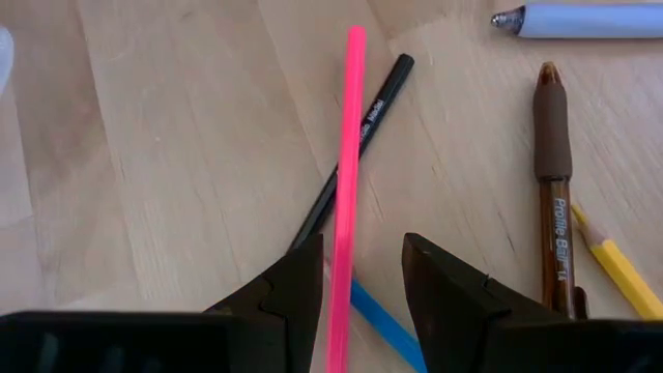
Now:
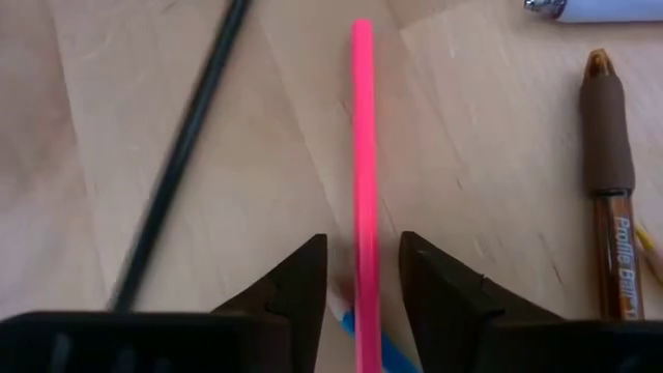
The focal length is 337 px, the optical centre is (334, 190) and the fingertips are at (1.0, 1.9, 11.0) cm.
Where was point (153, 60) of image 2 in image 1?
[173, 62]
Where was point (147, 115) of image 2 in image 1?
[167, 111]
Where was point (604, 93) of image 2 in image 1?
[552, 98]
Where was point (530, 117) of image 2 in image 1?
[495, 116]
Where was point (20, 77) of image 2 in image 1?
[53, 76]
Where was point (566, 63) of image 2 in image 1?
[524, 72]
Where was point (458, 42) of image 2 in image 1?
[436, 52]
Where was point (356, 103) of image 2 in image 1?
[347, 104]
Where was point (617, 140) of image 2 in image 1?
[560, 136]
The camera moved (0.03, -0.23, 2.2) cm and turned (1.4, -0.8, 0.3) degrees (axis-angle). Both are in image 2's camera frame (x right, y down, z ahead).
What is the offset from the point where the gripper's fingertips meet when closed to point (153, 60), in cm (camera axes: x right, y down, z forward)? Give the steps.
Match in image 1: (173, 62)
Lens distortion: small
Corrected for the turn = (173, 62) rotated by (-1.4, 0.8, -0.3) degrees = (179, 73)
Shift in x = 179 - 153 = 26 px
Pixels from centre = 179 - 334 = -155 px
Depth = (focal length × move right - pixels from centre × move ahead) / shift = (337 × 0.03 - (-155) × 2.2) / 26 = (10.11 - (-341)) / 26 = 351.11 / 26 = 13.5 cm
Right of the camera = (x - centre x) × depth / focal length = (153 - 334) × 13.5 / 337 = -7.3 cm
Down from the camera = (y - centre y) × depth / focal length = (60 - 190) × 13.5 / 337 = -5.2 cm
Offset = (right, down, depth) - fingertips = (-7.3, -5.2, 13.5) - (1.0, 1.9, 11.0) = (-8.3, -7.1, 2.5) cm
Between the fingers? no
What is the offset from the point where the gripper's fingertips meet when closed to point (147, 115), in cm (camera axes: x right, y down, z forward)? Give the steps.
Match in image 1: (167, 111)
Lens distortion: small
Corrected for the turn = (167, 111) rotated by (-1.4, 0.8, -0.3) degrees = (173, 121)
Shift in x = 173 - 147 = 26 px
Pixels from centre = 173 - 334 = -161 px
Depth = (focal length × move right - pixels from centre × move ahead) / shift = (337 × 0.03 - (-161) × 2.2) / 26 = (10.11 - (-354.2)) / 26 = 364.31 / 26 = 14.0 cm
Right of the camera = (x - centre x) × depth / focal length = (147 - 334) × 14.0 / 337 = -7.8 cm
Down from the camera = (y - centre y) × depth / focal length = (115 - 190) × 14.0 / 337 = -3.1 cm
Offset = (right, down, depth) - fingertips = (-7.8, -3.1, 14.0) - (1.0, 1.9, 11.0) = (-8.8, -5.0, 3.0) cm
Between the fingers? no
